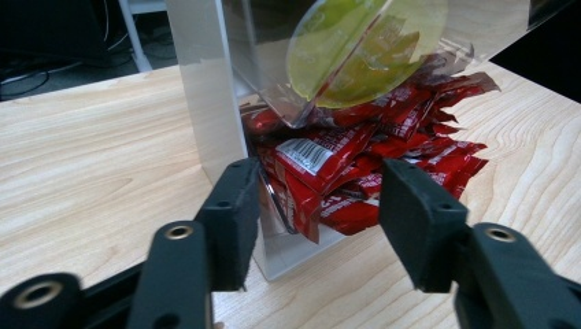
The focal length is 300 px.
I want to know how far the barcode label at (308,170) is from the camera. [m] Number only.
0.126

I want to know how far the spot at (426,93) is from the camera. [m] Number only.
0.135

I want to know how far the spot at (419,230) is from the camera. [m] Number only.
0.077

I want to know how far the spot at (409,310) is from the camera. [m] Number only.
0.196

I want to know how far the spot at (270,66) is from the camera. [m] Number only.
0.109

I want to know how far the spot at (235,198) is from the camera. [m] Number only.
0.078

